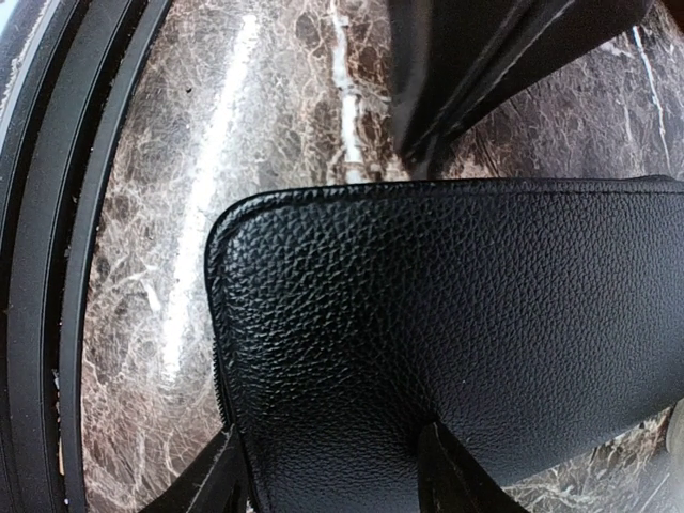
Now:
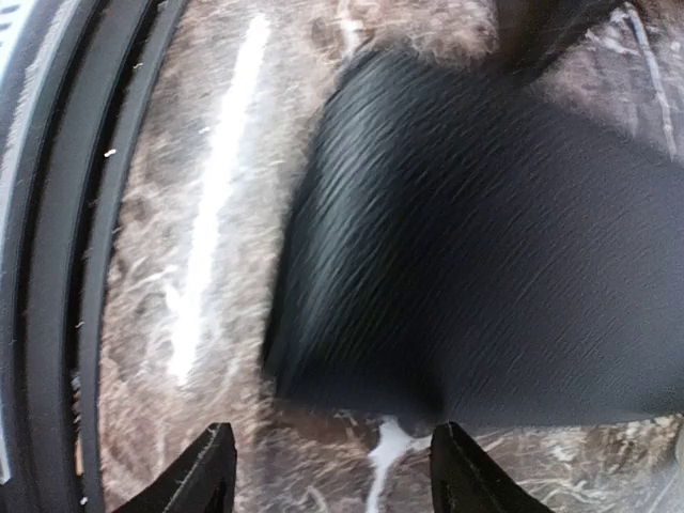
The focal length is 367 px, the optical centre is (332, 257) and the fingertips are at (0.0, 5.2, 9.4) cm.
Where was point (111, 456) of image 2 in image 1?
[92, 458]
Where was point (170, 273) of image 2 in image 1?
[151, 272]
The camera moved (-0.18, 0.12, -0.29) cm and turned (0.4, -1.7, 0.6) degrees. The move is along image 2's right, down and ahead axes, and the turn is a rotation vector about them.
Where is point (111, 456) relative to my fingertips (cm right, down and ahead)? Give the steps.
Match in image 1: (92, 458)
Lens distortion: too large to triangulate
Estimated depth ~ 11.5 cm
Right of the camera ~ -9.0 cm
Down from the camera ~ 8.1 cm
Offset = (right, down, depth) - fingertips = (-9.0, 8.1, 11.5) - (0.0, 5.2, 9.4) = (-9.0, 2.9, 2.1) cm
Would closing now pinch that exact spot? no
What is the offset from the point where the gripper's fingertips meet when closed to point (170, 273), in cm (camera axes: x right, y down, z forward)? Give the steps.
Match in image 1: (151, 272)
Lens distortion: too large to triangulate
Estimated depth ~ 11.6 cm
Right of the camera ~ -5.5 cm
Down from the camera ~ 0.5 cm
Offset = (right, down, depth) - fingertips = (-5.5, 0.5, 11.6) - (0.0, 5.2, 9.4) = (-5.5, -4.7, 2.2) cm
Would closing now pinch that exact spot? no
